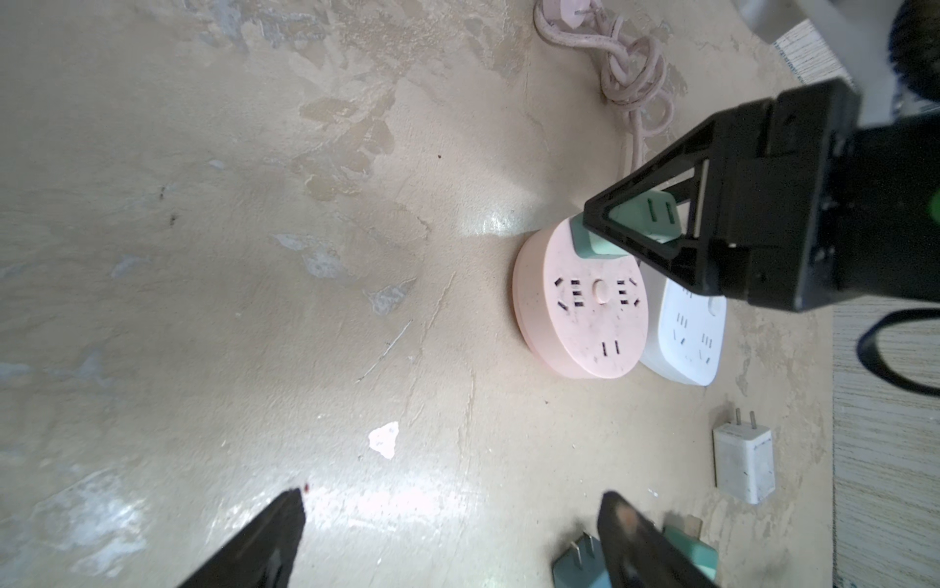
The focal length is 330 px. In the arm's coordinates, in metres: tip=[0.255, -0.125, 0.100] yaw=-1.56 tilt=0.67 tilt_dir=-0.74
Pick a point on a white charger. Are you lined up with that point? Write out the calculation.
White charger: pixel (745, 476)
Where the gripper would land if lowered straight down: (365, 389)
Offset right in the picture ≈ 0.351 m
Offset up in the picture ≈ -0.118 m
Picture right, in the arm's axes = (cos(yaw), sin(yaw)) = (cos(-1.56), sin(-1.56)) = (0.011, -1.000)
Picture up, in the arm's axes = (-sin(yaw), cos(yaw)) = (1.000, 0.011)
Move = offset right × picture right + offset up × picture up = 0.351 × (0.011, -1.000) + (-0.118) × (1.000, 0.011) = (-0.114, -0.352) m
New position = tip + move = (0.255, -0.125) + (-0.114, -0.352) = (0.141, -0.477) m
Length of the move = √((-0.114)² + (-0.352)²) = 0.370 m
Lined up (within 0.02 m)? 0.370 ≥ 0.02, so no
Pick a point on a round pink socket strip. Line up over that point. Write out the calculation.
Round pink socket strip: pixel (579, 301)
Where the gripper would land if lowered straight down: (365, 389)
Offset right in the picture ≈ 0.125 m
Offset up in the picture ≈ 0.042 m
Picture right, in the arm's axes = (cos(yaw), sin(yaw)) = (cos(-1.56), sin(-1.56)) = (0.011, -1.000)
Picture up, in the arm's axes = (-sin(yaw), cos(yaw)) = (1.000, 0.011)
Move = offset right × picture right + offset up × picture up = 0.125 × (0.011, -1.000) + 0.042 × (1.000, 0.011) = (0.043, -0.125) m
New position = tip + move = (0.255, -0.125) + (0.043, -0.125) = (0.298, -0.250) m
Length of the move = √(0.043² + (-0.125)²) = 0.132 m
Lined up already (within 0.02 m)? 0.132 ≥ 0.02, so no
